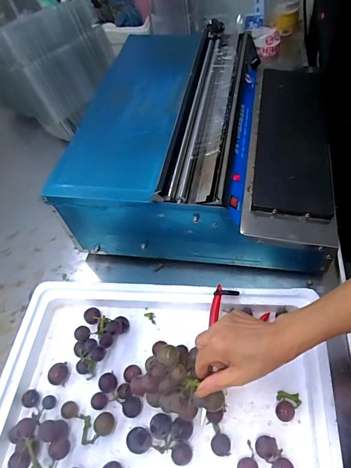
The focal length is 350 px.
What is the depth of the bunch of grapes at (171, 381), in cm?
45.1
